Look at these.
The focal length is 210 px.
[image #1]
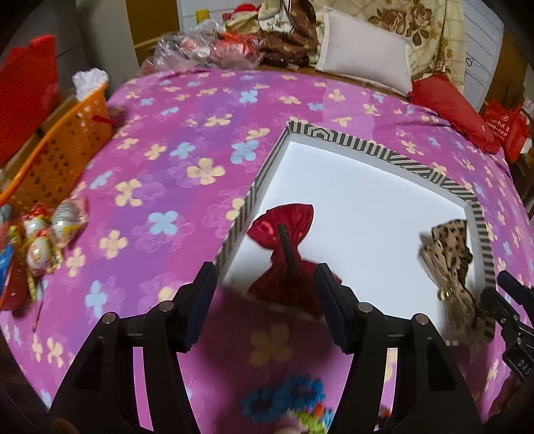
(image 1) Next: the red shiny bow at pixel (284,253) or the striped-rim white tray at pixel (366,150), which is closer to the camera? The nearer one is the red shiny bow.
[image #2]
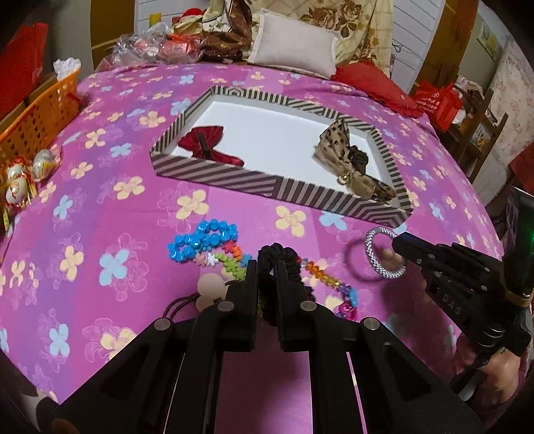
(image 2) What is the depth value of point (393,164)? I'd estimate 273 millimeters.
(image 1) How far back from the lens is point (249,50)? Around 552 millimeters.
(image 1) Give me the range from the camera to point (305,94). The camera is 389 millimeters from point (305,94).
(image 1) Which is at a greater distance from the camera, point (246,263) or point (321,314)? point (246,263)
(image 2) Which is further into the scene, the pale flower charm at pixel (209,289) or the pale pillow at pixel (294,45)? The pale pillow is further.
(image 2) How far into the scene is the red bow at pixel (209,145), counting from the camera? I'd say 250 millimeters.
